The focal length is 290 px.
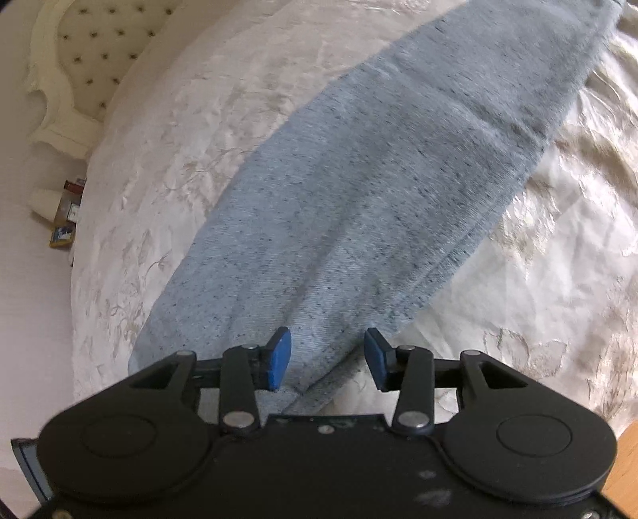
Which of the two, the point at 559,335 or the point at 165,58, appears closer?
the point at 559,335

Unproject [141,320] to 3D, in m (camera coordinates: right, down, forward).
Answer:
(-0.256, 0.084, 0.355)

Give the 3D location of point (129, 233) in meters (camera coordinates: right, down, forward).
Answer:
(-0.344, -0.049, 0.444)

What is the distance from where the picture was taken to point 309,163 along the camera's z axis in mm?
222

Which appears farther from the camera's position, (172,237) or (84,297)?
(84,297)

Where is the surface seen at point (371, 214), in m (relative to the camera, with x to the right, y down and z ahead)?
(0.030, -0.029, 0.180)

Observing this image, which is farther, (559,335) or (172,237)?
(172,237)

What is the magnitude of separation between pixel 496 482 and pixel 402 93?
0.228 m

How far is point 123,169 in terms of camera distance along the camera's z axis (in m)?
0.610

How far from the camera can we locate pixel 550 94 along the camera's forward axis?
0.125 meters

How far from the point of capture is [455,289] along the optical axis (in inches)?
6.20

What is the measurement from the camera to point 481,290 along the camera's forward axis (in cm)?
15.1

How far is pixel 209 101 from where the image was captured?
39.3 centimetres

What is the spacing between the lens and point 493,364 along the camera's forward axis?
2.99 inches

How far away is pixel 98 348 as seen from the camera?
1.450 ft

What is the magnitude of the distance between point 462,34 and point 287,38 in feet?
0.804

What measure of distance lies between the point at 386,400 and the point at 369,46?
29.9cm

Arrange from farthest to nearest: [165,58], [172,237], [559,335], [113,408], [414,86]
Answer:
1. [165,58]
2. [172,237]
3. [414,86]
4. [559,335]
5. [113,408]

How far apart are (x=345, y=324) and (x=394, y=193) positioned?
8.4 cm

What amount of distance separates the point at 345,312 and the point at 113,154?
970mm

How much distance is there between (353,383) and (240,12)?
2.581 ft

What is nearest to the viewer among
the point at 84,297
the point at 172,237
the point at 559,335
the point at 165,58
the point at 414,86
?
the point at 559,335

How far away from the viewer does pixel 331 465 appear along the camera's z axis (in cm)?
4.4
